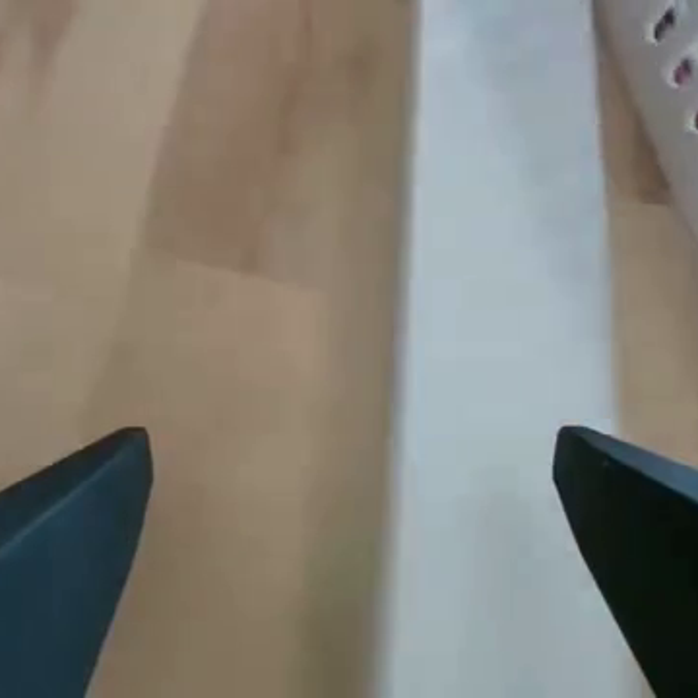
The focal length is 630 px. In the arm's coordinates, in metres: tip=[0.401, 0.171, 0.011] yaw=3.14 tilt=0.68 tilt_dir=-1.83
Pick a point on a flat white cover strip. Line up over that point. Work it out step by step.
Flat white cover strip: at (495, 369)
Spot straight below the gripper: (326, 472)
Gap right in the picture ≈ 0.040 m
Gap up in the picture ≈ 0.025 m
Picture right, in the arm's axes = (cos(yaw), sin(yaw)) = (cos(3.14), sin(3.14)) = (-1.000, 0.002)
Picture up, in the arm's axes = (-sin(yaw), cos(yaw)) = (-0.002, -1.000)
Move = gap right × picture right + gap up × picture up = 0.040 × (-1.000, 0.002) + 0.025 × (-0.002, -1.000) = (-0.040, -0.025) m
New position = tip + move = (0.401, 0.171) + (-0.040, -0.025) = (0.361, 0.146) m
Length of the move = √((-0.040)² + (-0.025)²) = 0.047 m
Lined up before the move (within 0.02 m)? 0.047 ≥ 0.02, so no
